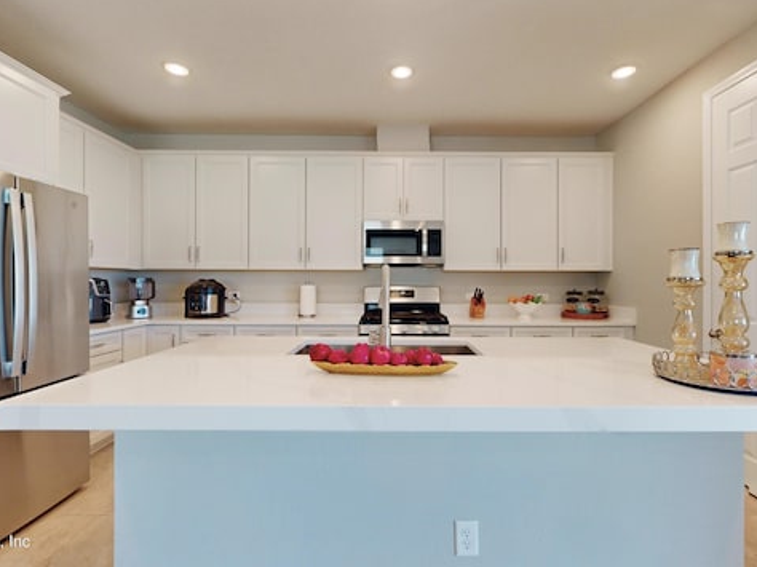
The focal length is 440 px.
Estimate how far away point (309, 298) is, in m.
3.943
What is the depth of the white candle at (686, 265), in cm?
127.4
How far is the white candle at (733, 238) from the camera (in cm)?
117.7
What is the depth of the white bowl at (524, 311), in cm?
382.8
